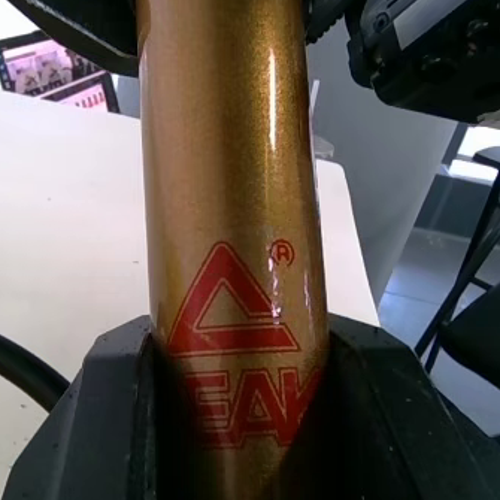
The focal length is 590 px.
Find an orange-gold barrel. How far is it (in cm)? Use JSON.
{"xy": [235, 261], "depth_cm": 7.6}
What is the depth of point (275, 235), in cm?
7.7
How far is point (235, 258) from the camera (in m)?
0.08
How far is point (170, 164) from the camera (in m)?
0.08
